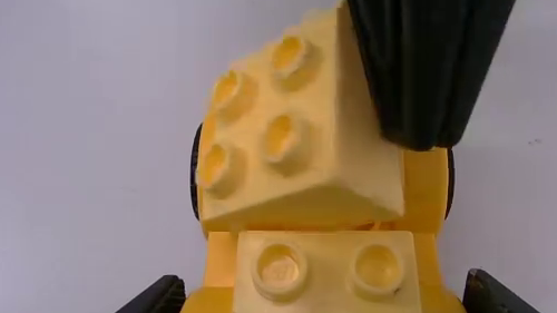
**How far are the tips of the gripper jaws from the block at pixel [280, 134]? I need it in m.**
0.04m

